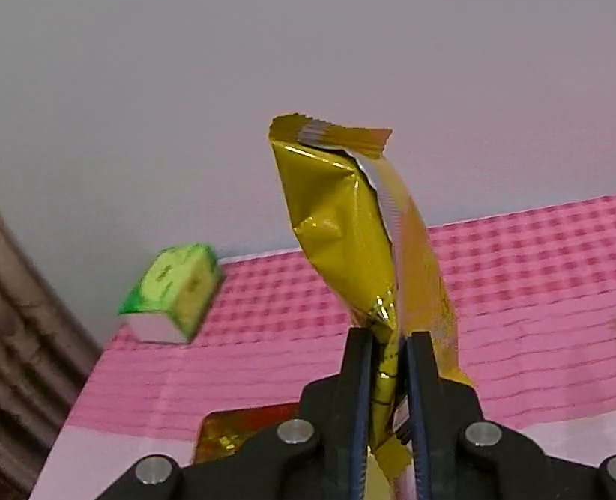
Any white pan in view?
No.

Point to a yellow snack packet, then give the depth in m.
column 362, row 242, 0.10m

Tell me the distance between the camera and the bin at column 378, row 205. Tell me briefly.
The camera can't see the bin from here.

